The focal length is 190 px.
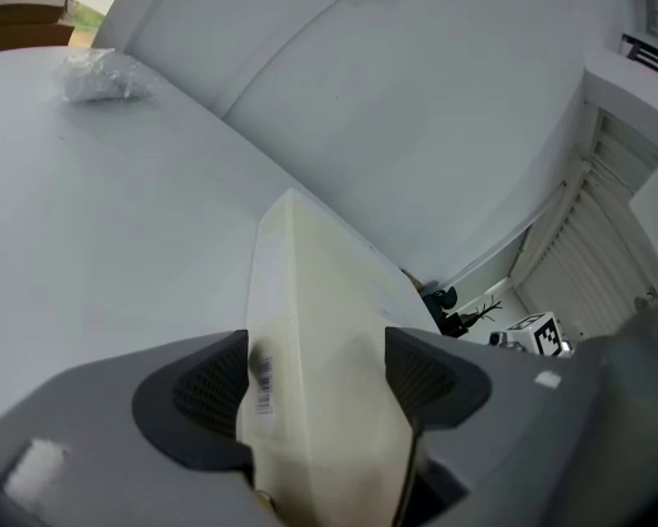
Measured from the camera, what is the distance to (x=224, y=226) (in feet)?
0.62

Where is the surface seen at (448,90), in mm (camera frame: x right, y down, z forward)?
(363, -497, 372)

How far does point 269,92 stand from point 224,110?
0.371ft

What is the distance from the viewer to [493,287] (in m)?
3.74

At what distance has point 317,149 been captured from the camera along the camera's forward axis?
458 mm

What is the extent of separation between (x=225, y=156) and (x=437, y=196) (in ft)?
2.59

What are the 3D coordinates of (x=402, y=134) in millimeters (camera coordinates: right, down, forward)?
(223, -379, 472)

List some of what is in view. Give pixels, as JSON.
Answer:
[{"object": "small barcode sticker", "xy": [262, 375]}]

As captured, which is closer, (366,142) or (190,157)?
(190,157)

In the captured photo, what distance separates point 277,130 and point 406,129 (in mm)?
373

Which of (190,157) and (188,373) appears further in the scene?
(190,157)

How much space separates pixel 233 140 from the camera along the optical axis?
0.30m

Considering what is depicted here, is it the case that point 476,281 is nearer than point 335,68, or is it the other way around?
point 335,68

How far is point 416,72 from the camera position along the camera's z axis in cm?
32.8

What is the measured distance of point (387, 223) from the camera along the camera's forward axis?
0.76m

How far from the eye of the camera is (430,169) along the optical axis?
23.61 inches

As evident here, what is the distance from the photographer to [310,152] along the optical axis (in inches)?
18.02

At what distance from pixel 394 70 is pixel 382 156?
24.6 cm
